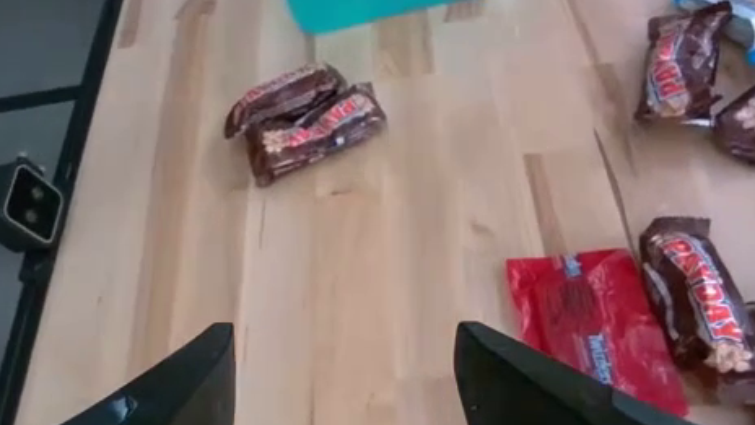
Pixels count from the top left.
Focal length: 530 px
Question: Relative to the hand, does the red packet at (593, 332) fall on the left or right?
Answer: Right

Question: Suppose you drive the end effector forward by 28 cm. Would you still come up short of the red packet at (593, 332)?
Answer: Nope

